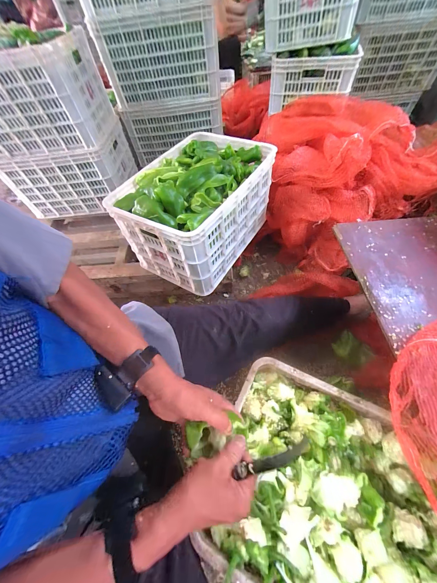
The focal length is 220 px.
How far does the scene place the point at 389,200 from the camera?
80.2cm

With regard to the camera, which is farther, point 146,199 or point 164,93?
point 164,93

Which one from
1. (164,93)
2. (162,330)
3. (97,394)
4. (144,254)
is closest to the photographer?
(97,394)

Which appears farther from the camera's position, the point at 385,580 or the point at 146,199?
the point at 146,199

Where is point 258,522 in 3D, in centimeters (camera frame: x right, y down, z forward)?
(6.4, 37.2, 35.7)

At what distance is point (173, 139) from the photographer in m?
1.20

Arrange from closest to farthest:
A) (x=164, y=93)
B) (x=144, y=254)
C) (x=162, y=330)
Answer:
1. (x=162, y=330)
2. (x=144, y=254)
3. (x=164, y=93)

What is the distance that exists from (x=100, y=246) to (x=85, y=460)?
974 millimetres

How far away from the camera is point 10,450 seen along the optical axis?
0.21 meters

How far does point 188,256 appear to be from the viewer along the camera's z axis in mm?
640

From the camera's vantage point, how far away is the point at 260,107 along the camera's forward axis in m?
1.49

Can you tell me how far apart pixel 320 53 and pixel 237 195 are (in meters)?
0.77

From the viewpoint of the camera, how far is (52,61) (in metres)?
0.70

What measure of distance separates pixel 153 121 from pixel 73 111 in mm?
456

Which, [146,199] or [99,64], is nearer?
[146,199]

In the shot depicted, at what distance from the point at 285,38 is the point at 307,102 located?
0.25m

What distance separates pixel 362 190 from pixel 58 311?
0.96 m

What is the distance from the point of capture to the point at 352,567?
1.112ft

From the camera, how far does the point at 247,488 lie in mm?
317

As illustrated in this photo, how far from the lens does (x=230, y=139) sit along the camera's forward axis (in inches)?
32.86

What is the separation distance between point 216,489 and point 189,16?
1440mm

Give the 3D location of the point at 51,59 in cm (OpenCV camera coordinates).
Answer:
(-52.5, -72.9, 69.9)

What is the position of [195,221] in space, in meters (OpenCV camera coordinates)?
(-0.059, -0.179, 0.571)
